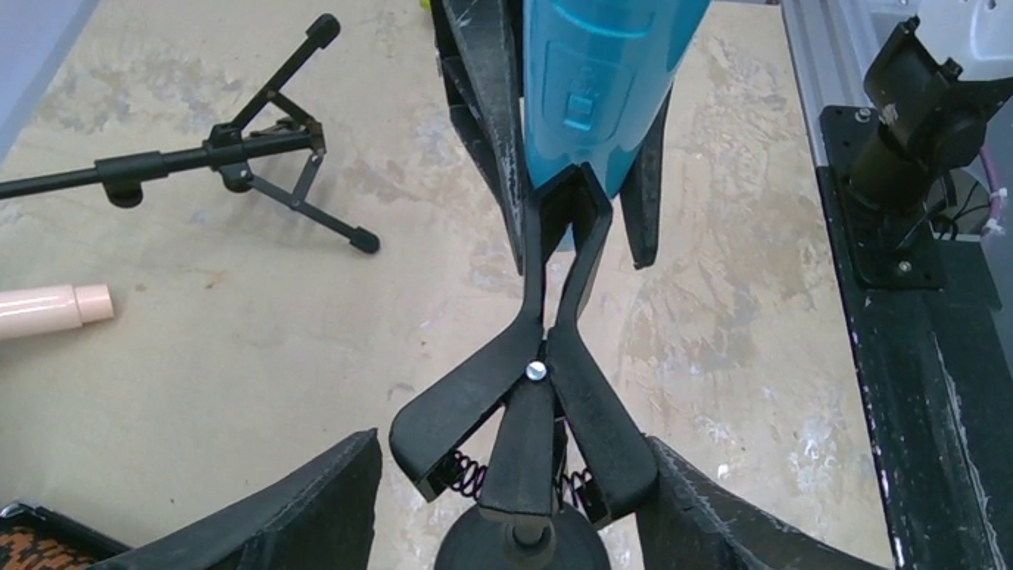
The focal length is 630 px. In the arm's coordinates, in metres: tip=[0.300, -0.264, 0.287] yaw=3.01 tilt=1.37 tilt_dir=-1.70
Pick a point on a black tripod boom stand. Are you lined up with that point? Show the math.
Black tripod boom stand: at (224, 153)
Where the gripper would land if lowered vertically: (505, 451)
Gap right in the picture ≈ -0.215 m
Gap up in the picture ≈ 0.289 m
Picture right, in the arm's axes = (cos(yaw), sin(yaw)) = (cos(3.01), sin(3.01)) = (-0.991, 0.131)
Picture up, in the arm's axes = (-sin(yaw), cos(yaw)) = (-0.131, -0.991)
Move = gap right × picture right + gap up × picture up = -0.215 × (-0.991, 0.131) + 0.289 × (-0.131, -0.991) = (0.175, -0.315) m
Target = tip + move = (0.300, -0.264) + (0.175, -0.315) = (0.475, -0.579) m
Distance to move = √(0.175² + (-0.315)²) = 0.360 m
Lined up (within 0.02 m)? 0.360 ≥ 0.02, so no
